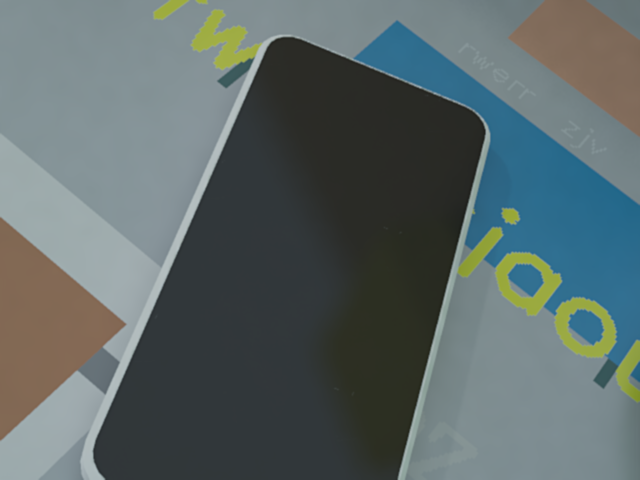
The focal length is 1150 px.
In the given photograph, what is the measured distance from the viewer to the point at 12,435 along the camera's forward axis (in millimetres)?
261

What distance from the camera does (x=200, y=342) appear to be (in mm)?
277

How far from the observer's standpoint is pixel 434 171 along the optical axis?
0.325m

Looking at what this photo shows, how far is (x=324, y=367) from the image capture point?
0.282m

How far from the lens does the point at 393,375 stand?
286 millimetres

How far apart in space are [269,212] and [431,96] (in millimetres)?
69

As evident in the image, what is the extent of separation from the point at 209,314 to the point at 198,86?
7.9 centimetres

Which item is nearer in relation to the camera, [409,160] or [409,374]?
[409,374]

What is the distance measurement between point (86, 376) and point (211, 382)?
0.098 feet

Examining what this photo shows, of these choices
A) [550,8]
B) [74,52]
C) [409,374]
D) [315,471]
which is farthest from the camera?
[550,8]

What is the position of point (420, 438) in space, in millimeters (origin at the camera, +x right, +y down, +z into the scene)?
(25, 50, 288)

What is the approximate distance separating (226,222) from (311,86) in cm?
5.5

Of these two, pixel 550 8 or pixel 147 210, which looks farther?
pixel 550 8

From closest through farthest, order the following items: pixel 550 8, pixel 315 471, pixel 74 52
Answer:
pixel 315 471 < pixel 74 52 < pixel 550 8

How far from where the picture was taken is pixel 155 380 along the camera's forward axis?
0.881 feet

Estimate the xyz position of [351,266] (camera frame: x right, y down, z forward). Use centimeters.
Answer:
(0.8, 0.7, 30.0)

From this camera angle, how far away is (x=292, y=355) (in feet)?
0.924

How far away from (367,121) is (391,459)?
4.00 inches

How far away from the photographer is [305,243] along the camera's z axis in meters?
0.300

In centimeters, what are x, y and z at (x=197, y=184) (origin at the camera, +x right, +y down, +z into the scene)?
(-3.3, -1.5, 31.1)

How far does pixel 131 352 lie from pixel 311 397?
4.4cm

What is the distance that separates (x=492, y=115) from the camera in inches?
13.93
